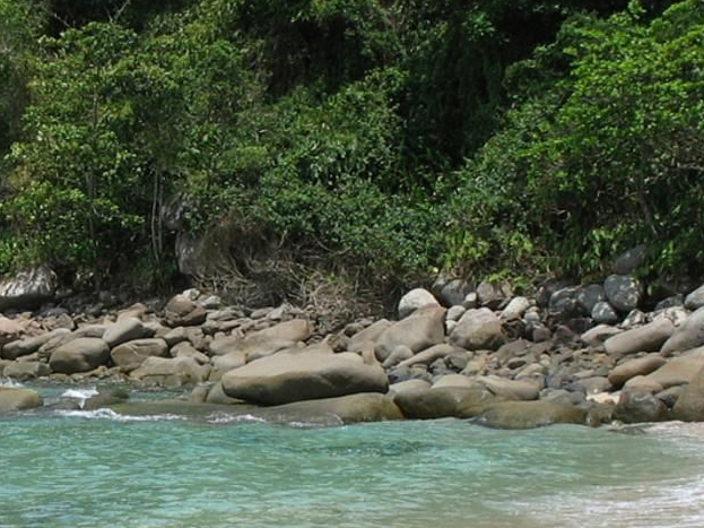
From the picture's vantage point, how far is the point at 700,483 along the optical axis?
971cm

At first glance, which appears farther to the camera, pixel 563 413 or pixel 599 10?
pixel 599 10

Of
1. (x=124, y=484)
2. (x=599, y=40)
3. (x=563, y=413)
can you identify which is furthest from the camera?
(x=599, y=40)

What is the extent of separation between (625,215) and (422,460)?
8850 millimetres

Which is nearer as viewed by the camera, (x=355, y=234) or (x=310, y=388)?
(x=310, y=388)

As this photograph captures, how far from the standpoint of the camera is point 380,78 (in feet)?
79.9

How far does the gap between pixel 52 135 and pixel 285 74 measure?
16.5 ft

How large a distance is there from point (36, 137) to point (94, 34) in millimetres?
2585

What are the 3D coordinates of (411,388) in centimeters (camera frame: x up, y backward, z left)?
(-136, -1443, -65)

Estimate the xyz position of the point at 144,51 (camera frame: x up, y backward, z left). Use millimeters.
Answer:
(3907, -24042, 3822)

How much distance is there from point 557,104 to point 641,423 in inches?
337

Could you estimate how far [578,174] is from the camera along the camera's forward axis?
748 inches

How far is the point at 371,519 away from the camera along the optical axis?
870cm

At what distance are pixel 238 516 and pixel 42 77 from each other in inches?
687

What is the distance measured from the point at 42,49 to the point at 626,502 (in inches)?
777

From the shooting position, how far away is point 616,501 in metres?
9.19

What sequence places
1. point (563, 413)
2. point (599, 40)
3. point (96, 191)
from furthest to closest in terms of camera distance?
point (96, 191) → point (599, 40) → point (563, 413)

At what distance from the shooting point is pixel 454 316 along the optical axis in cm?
1875

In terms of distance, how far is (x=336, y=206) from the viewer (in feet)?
70.7

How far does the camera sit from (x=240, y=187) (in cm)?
2239

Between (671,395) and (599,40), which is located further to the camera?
(599,40)

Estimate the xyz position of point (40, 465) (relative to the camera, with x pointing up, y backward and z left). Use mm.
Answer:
(-1765, -11294, 2735)

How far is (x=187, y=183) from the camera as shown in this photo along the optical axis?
22.9m
